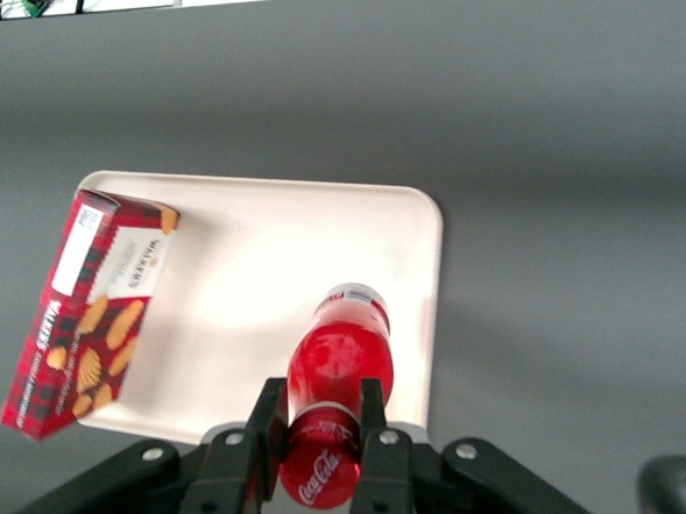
Estimate the distance between the camera and the surface at column 106, row 295. In meters, please. Number only.

0.399

How far from the camera would you say the surface at column 376, row 168 is? In meters, please. Number only.

0.421

What distance separates the surface at column 591, row 249 from the camera? In meters, please. Number only.

0.389

Quick sanity check: the surface at column 468, row 400 more than 0.25 m out from the camera?

Yep.

